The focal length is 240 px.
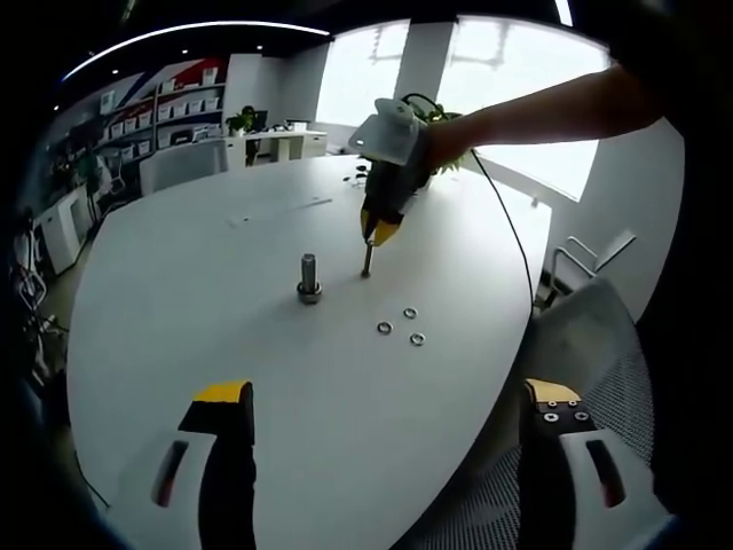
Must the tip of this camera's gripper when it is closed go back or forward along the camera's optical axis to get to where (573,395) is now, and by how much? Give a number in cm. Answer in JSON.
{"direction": "back", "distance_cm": 4.1}

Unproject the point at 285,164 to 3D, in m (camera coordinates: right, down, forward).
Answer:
(-0.453, -0.560, 1.011)

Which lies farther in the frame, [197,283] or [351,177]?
[351,177]

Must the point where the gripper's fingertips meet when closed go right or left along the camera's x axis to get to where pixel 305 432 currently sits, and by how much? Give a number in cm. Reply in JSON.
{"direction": "left", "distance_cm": 7.3}

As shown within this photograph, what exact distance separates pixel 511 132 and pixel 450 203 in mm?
626

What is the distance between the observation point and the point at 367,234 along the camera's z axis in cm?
35.7

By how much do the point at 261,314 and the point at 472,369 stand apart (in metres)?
0.280

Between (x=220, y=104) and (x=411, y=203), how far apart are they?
552.2 cm

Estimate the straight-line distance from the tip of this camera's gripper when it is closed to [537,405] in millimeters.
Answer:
74

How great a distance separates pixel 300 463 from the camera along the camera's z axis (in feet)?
0.523

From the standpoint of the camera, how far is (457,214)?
0.740m

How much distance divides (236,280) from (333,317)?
0.563 ft

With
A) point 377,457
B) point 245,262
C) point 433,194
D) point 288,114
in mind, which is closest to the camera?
point 377,457

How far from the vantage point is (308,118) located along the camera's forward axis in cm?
388.3

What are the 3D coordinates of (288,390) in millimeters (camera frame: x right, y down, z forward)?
(-94, 112, 217)

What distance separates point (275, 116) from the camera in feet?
14.045

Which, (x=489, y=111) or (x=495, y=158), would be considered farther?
(x=495, y=158)

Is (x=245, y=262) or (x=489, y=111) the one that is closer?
(x=489, y=111)

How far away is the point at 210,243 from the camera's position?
0.397 m

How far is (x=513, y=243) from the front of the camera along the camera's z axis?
2.120 feet

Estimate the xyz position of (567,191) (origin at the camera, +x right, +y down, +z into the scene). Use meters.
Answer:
(1.949, -0.923, 1.837)

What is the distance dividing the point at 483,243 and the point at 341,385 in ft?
1.701

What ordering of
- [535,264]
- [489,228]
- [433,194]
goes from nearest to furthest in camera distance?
[535,264]
[489,228]
[433,194]

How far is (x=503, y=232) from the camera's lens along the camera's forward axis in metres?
0.708

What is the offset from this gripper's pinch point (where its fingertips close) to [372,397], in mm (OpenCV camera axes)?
(-11, 61, 114)

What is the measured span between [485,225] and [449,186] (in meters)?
0.476

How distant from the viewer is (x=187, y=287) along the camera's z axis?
0.968 ft
